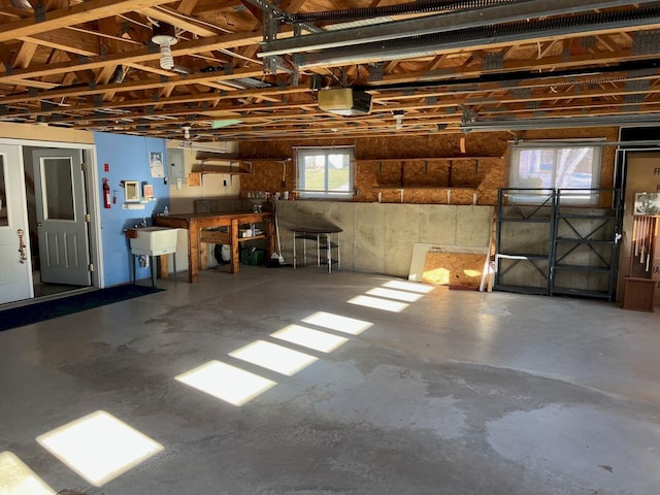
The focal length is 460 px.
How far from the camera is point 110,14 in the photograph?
2084mm

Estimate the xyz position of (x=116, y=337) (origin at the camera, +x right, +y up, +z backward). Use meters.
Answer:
(-2.21, -0.93, -4.79)

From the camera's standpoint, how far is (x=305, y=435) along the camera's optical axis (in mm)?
2963

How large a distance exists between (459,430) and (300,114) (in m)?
3.67

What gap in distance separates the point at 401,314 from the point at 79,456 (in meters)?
3.81

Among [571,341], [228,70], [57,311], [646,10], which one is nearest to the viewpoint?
[646,10]

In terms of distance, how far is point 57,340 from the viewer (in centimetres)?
467

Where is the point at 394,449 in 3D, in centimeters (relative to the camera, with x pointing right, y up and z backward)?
(39, -122, -281)

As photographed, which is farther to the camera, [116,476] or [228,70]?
[228,70]

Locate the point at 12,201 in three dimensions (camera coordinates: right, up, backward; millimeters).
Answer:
(-3989, 577, -5832)

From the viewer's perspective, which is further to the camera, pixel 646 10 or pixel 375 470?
pixel 375 470

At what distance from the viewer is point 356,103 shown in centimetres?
324

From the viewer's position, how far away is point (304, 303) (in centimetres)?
609

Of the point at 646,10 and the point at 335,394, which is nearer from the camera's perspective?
the point at 646,10

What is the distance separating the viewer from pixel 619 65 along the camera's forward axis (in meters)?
3.09

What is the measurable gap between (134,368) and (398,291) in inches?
157

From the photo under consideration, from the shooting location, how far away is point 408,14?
2176mm

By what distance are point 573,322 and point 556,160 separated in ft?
8.44

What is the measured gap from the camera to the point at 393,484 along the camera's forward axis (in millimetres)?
2484

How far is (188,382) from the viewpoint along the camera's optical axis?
3730 mm

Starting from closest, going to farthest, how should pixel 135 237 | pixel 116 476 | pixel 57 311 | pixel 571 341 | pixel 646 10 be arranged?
pixel 646 10, pixel 116 476, pixel 571 341, pixel 57 311, pixel 135 237

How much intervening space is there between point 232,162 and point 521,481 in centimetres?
779

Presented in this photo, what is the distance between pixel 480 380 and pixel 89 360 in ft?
11.2
